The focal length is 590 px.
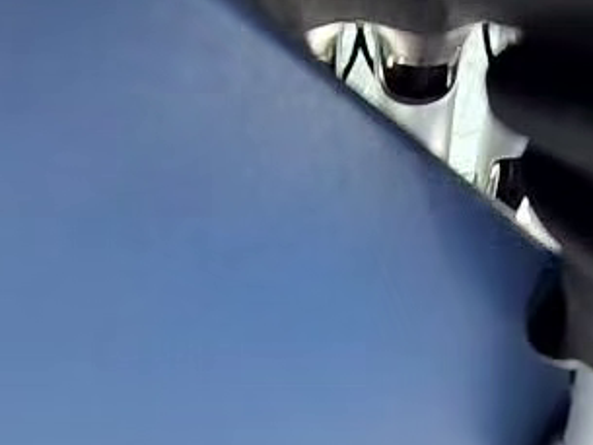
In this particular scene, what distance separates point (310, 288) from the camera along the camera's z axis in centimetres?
7.6

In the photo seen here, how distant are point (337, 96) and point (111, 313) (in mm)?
36

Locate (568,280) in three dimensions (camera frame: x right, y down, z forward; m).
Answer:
(0.034, 0.007, 0.069)

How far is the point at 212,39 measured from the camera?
67mm

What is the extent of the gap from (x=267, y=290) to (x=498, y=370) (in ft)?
0.133

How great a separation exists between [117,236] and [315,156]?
0.024 meters

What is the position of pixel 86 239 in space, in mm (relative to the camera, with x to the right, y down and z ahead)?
(-22, 2, 67)

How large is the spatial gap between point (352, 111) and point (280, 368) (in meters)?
0.033

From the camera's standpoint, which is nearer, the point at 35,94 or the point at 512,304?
the point at 35,94

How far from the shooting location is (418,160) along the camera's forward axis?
0.247 ft

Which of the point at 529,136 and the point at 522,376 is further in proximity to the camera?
the point at 522,376

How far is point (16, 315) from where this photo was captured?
6.7 centimetres

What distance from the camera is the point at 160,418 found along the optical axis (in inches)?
2.90

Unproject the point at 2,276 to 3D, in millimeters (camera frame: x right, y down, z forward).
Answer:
(-30, 6, 66)

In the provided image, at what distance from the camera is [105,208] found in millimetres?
67

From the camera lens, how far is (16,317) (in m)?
0.067

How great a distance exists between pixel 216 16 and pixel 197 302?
1.21 inches

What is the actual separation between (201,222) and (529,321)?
5.1 cm

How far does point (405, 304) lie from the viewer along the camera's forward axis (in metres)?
0.080

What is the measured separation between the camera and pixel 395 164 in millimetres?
74
